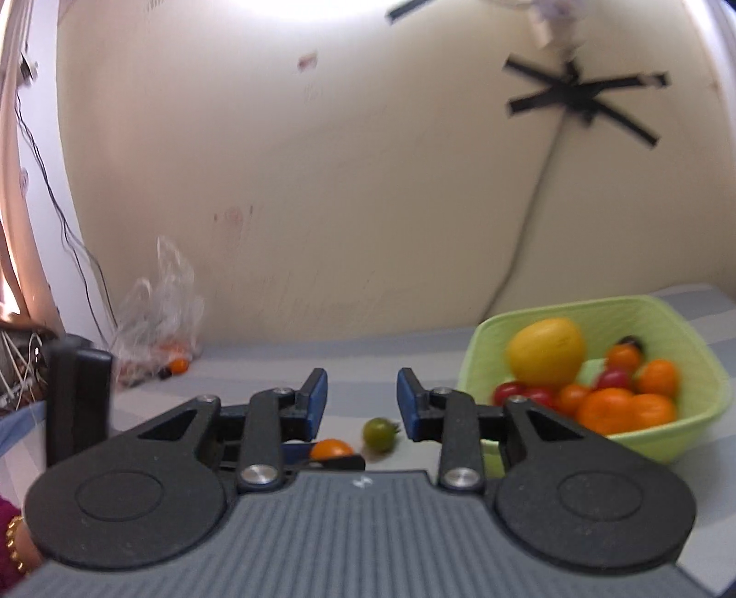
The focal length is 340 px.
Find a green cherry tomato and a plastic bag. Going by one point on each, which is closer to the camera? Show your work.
Green cherry tomato: at (379, 433), depth ≈ 24.5 cm
Plastic bag: at (159, 316), depth ≈ 55.8 cm
Comparison: 24.5 < 55.8
Closer: green cherry tomato
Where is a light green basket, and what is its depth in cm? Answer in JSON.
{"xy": [604, 320], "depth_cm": 25.2}
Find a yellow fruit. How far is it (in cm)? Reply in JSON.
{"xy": [545, 353], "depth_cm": 21.8}
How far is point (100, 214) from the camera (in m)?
0.643
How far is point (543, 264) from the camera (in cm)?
38.6
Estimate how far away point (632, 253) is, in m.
0.336
